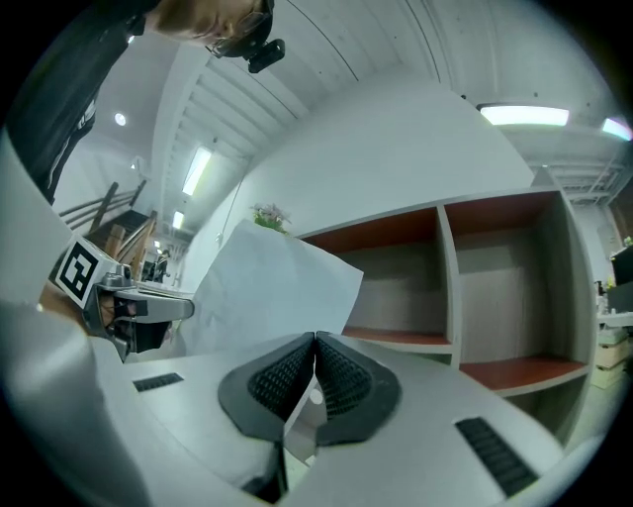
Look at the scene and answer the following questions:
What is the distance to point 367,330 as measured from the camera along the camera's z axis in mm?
316

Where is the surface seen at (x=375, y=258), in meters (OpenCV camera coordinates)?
(0.149, 0.005, 0.371)

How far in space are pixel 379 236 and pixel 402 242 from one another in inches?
2.62

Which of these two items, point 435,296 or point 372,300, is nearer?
point 435,296

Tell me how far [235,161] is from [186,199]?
67.92 inches

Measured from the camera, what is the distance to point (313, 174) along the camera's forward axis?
0.68m

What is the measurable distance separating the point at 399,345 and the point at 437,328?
0.479 feet

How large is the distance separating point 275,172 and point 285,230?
23.92 inches

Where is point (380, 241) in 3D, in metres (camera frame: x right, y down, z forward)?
(0.148, -0.038, 0.338)

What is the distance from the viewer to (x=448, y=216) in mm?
209

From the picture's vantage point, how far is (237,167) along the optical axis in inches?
72.94

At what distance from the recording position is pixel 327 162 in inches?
24.97

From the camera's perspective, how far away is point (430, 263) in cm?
28.7

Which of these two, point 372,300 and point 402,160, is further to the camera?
point 402,160

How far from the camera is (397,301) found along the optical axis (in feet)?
1.02

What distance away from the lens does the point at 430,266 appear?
0.29 metres
